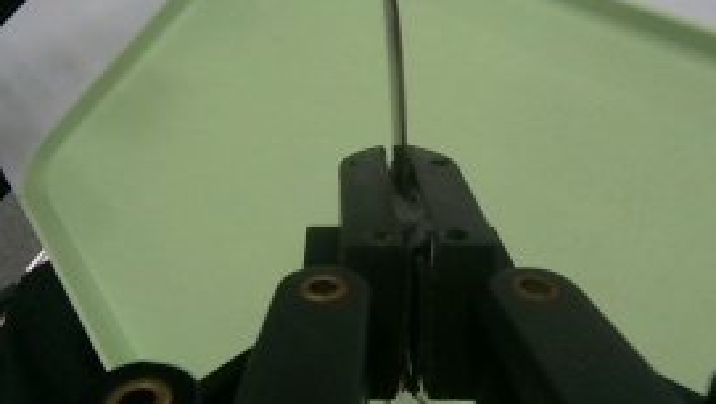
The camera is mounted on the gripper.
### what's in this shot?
A black two-jaw gripper is closed on a thin metal rod-like piece over a light green tray with raised edges.

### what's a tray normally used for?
holding or carrying items

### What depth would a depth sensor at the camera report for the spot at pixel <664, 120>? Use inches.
8.5 inches.

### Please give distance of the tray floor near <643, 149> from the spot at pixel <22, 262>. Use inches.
63.0 inches.

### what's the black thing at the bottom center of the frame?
a robot gripper

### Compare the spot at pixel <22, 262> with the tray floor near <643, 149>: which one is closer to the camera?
The tray floor near <643, 149>.

